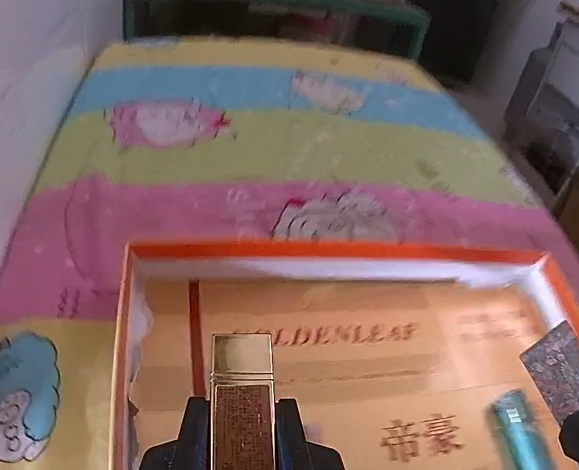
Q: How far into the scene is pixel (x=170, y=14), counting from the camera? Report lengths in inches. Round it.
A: 63
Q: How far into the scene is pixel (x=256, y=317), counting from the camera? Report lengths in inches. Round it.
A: 9
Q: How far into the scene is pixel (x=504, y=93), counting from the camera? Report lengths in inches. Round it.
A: 83
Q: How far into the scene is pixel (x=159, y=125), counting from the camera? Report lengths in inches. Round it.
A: 15
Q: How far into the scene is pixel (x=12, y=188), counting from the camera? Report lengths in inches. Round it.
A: 11
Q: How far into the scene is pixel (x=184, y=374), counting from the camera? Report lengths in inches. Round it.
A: 8
